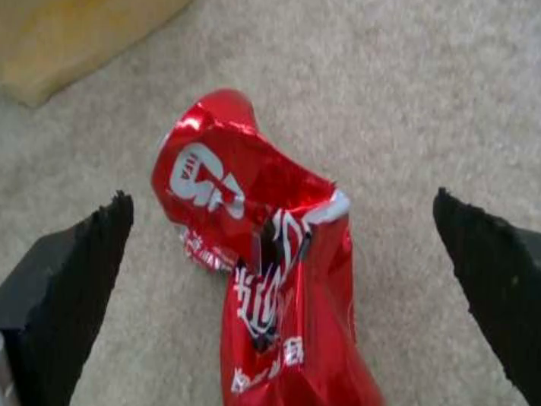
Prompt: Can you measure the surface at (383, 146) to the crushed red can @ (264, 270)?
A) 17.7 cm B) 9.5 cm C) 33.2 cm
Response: B

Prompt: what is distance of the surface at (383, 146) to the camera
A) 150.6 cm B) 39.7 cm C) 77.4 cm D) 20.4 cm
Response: D

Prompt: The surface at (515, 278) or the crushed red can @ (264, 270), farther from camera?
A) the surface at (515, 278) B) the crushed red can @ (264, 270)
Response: B

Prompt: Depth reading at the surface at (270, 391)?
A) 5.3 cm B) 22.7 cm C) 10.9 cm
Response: C

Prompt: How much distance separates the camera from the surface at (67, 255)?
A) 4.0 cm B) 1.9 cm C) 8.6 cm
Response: C

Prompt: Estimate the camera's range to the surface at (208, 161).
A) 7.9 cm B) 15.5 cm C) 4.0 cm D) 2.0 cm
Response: B

